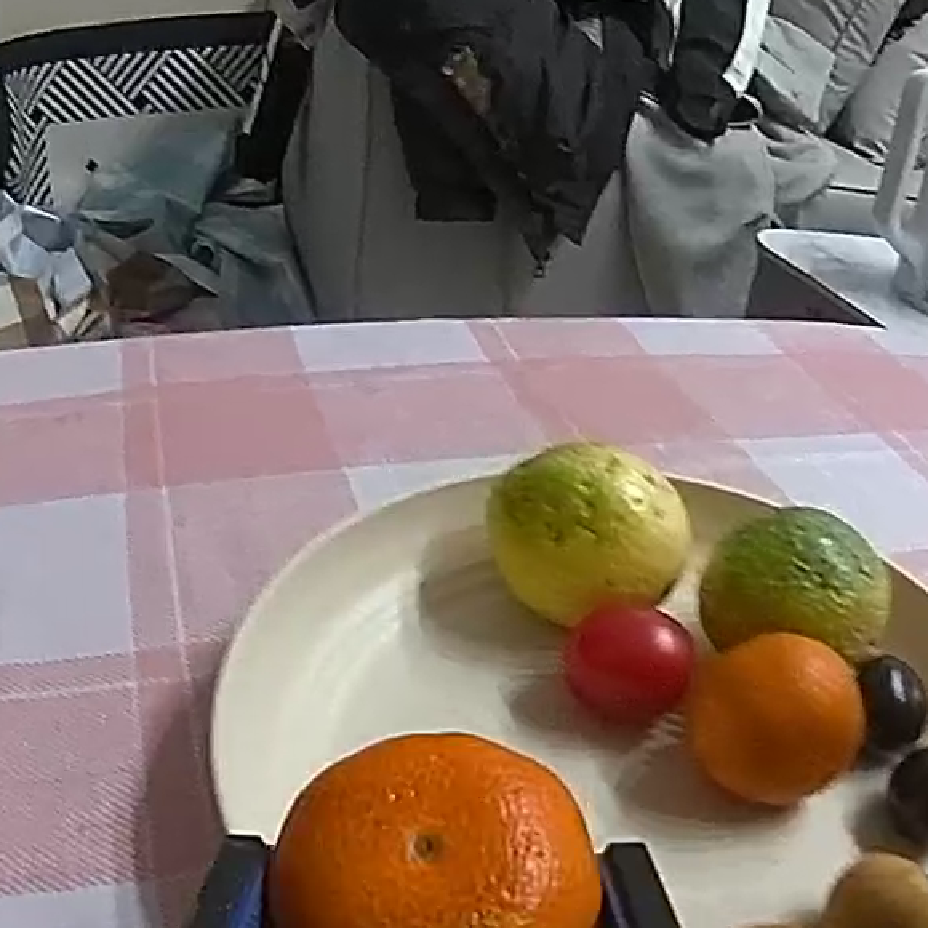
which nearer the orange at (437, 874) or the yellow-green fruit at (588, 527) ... orange
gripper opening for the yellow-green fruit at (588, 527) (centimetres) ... 5.1
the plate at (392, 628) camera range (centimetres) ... 25.8
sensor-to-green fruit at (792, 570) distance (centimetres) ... 22.5
